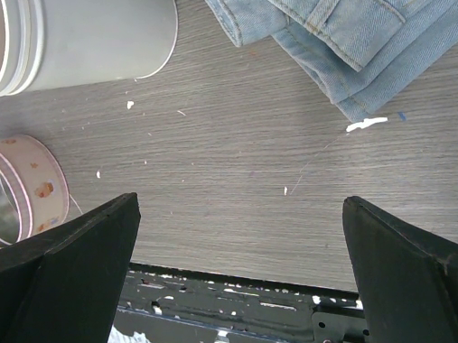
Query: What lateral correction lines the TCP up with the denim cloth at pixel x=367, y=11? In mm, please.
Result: right 79
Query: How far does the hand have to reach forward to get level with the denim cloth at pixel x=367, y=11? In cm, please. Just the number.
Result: 13
